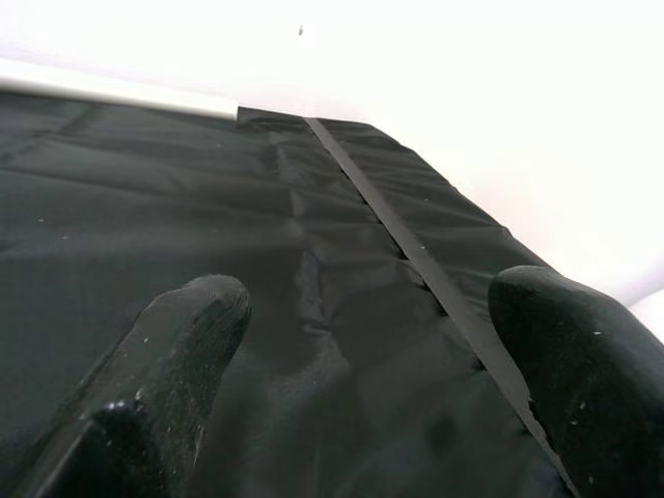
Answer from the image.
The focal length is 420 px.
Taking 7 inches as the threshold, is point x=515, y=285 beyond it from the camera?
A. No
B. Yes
A.

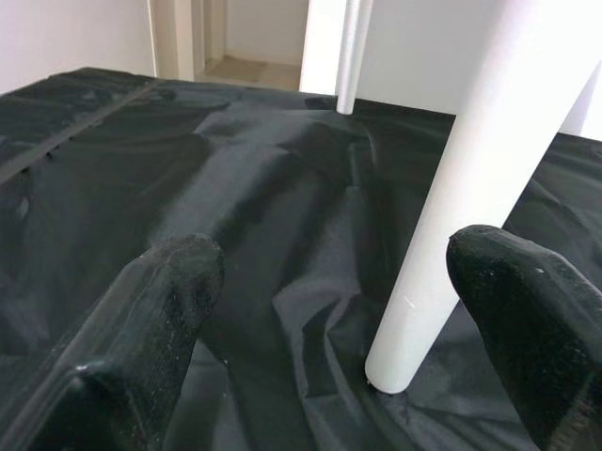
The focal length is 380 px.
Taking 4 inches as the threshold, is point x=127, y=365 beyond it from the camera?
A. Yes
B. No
B.

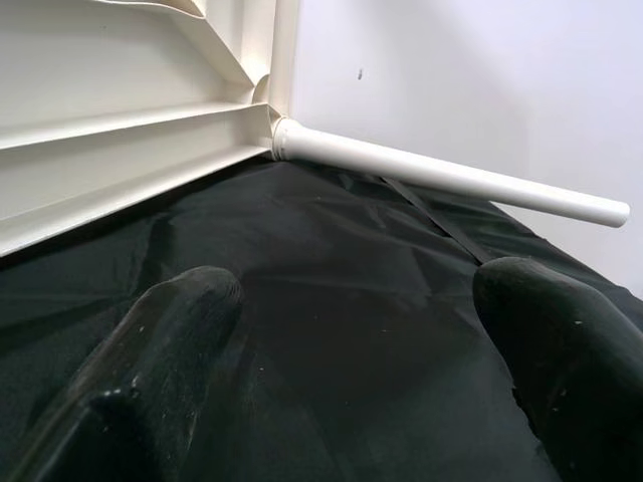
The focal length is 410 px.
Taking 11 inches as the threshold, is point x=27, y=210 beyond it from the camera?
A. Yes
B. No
B.

